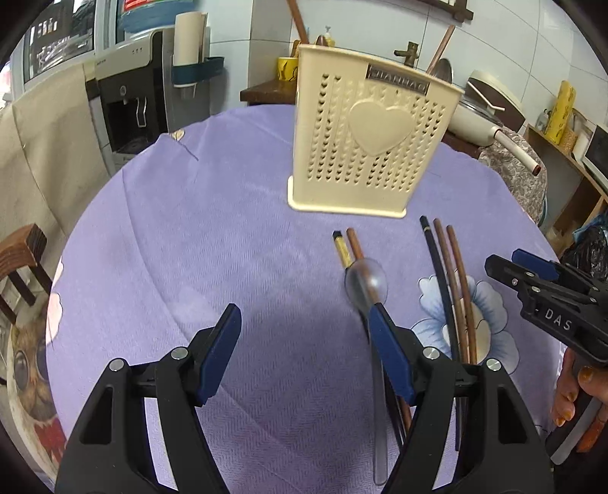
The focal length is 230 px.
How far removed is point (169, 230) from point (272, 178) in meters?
0.129

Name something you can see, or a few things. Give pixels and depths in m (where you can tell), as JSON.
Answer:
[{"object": "black-and-gold chopstick", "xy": [344, 252], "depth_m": 0.194}, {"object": "purple tablecloth", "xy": [227, 247], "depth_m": 0.189}, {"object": "dark chopstick", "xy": [436, 266], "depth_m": 0.198}, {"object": "clear plastic spoon", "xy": [366, 283]}, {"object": "cream perforated utensil holder", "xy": [368, 129], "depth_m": 0.165}, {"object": "yellow cup", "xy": [287, 68], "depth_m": 0.746}]

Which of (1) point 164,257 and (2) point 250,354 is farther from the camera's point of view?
(1) point 164,257

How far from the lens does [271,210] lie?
0.225m

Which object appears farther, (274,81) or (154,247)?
(274,81)

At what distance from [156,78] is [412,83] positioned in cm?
65.0

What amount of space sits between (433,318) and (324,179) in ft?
0.507

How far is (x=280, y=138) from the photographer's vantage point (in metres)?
0.333

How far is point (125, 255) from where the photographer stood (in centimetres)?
16.8

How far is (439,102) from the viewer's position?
0.461ft

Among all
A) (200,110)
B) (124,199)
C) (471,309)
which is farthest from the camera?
(200,110)

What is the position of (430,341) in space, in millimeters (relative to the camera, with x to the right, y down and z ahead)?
(97, 74, 150)

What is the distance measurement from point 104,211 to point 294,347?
25.7 centimetres

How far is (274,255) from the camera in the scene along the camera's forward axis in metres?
0.190

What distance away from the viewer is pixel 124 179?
0.782 ft

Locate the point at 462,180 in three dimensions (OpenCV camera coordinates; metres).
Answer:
(0.280, -0.114, 0.332)

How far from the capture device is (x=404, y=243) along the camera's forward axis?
216 mm

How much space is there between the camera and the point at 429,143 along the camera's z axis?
173mm
